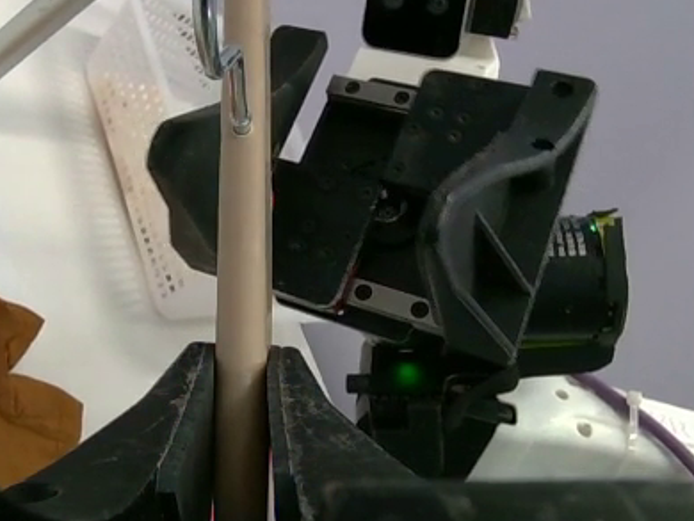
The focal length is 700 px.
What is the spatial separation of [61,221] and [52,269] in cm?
5.2

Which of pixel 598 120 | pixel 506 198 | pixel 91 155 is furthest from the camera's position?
pixel 598 120

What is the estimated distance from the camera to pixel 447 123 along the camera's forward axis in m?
0.26

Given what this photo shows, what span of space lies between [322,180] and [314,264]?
0.04 meters

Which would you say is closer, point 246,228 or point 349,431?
point 349,431

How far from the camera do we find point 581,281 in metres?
0.30

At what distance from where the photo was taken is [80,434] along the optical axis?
1.506 feet

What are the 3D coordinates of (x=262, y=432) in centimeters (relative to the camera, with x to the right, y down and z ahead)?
(-1.6, 3.3, 13.3)

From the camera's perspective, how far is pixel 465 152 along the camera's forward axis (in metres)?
0.25

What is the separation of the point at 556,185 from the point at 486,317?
0.05 metres

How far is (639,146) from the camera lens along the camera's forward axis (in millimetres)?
766

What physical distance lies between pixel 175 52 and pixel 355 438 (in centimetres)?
74.7

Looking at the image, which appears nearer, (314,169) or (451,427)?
(314,169)

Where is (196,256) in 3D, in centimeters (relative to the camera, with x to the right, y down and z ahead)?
(-5.1, -0.1, 23.2)

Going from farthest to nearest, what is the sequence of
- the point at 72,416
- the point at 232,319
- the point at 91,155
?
1. the point at 91,155
2. the point at 72,416
3. the point at 232,319

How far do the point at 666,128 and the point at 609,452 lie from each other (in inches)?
19.64

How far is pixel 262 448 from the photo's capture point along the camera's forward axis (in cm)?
13.2

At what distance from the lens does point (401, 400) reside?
0.33m

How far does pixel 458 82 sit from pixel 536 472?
211mm

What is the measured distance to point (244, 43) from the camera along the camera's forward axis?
6.54 inches

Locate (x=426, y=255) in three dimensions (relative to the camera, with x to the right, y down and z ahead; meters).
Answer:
(0.019, -0.001, 0.176)

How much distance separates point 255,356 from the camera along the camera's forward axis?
139mm

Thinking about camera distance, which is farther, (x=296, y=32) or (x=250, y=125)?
(x=296, y=32)
